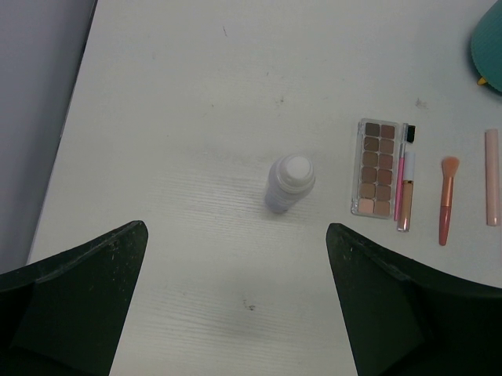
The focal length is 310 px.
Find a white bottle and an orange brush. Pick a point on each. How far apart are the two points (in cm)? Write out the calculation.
White bottle: at (292, 179), depth ≈ 24.6 cm
Orange brush: at (450, 162), depth ≈ 40.3 cm
Gap across the image ≈ 23.6 cm
Depth gap = 40.3 − 24.6 = 15.7 cm
Distance = √(gap across the image² + depth gap²) = √(23.6² + 15.7²) = 28.3 cm
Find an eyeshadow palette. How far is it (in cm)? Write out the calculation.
Location: (379, 137)
Opposite edges: (370, 216), (381, 121)
Apparent span = √((381 − 370)² + (216 − 121)²) = 96 px
True span ≈ 13.2 cm
Distance = focal length × true span ÷ apparent span = 310 × 13.2 ÷ 96 = 42.6 cm
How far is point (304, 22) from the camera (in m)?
0.443
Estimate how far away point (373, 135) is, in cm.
40.9
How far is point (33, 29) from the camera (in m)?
0.383
